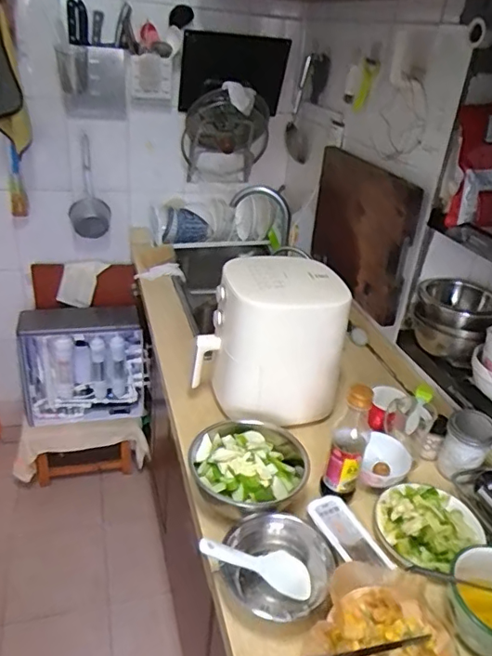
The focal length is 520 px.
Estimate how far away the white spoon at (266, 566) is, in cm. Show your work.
Opposite edges: (200, 539), (310, 595)
Physical size across the line of sight ≈ 18.3 cm
Size in the image = √((310 - 200)² + (595 - 539)²) = 123 px
Depth = focal length · physical size / size in the image = 520 · 18.3 / 123 = 77.4 cm
